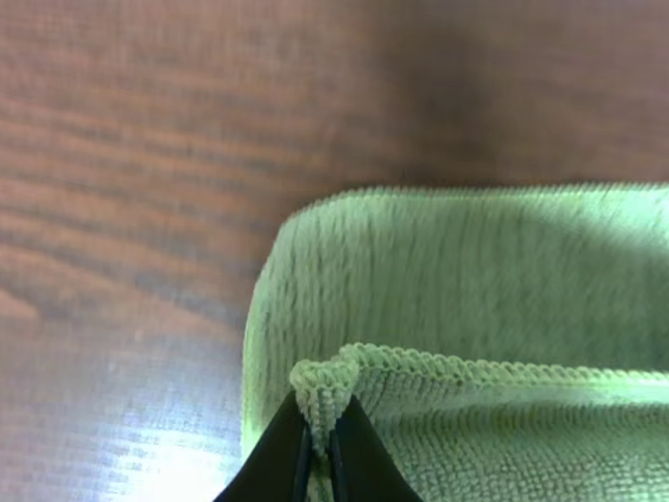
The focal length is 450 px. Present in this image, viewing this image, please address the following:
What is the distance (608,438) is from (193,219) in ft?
0.506

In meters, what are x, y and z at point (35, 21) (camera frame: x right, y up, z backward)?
(-0.108, 0.083, -0.159)

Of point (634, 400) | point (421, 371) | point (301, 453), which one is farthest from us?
point (634, 400)

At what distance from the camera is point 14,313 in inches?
5.81

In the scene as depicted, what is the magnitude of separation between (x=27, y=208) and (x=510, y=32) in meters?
0.185

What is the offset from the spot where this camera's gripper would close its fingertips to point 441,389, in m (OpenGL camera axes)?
(0.036, -0.007, -0.040)

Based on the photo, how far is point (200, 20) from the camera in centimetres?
16.3

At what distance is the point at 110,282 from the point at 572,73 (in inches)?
7.18

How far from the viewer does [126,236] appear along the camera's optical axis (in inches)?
6.02

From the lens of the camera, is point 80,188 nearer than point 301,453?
No

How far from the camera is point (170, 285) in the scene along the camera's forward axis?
152 mm

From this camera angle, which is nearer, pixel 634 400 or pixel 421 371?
pixel 421 371

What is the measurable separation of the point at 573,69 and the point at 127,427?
0.203 metres

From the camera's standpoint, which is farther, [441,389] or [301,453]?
[441,389]

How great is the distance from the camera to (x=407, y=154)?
0.163 meters

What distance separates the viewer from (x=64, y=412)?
145mm

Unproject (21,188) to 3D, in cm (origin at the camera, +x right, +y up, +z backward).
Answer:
(-10.9, 2.2, -15.2)

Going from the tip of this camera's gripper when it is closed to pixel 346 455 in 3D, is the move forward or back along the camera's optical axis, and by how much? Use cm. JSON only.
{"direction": "back", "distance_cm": 3.0}

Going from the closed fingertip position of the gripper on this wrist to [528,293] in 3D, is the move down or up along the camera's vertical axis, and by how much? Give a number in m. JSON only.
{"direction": "up", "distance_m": 0.019}

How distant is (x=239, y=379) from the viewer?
15.0 centimetres

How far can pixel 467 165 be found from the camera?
164mm

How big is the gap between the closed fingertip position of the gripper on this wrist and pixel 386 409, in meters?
0.044

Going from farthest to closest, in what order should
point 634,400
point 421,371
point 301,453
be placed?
point 634,400 > point 421,371 > point 301,453

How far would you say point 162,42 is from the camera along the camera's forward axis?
0.161m

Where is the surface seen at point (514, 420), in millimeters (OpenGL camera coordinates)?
(56, -53, -143)

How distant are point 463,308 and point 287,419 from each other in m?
0.095

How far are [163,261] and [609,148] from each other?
0.165 metres
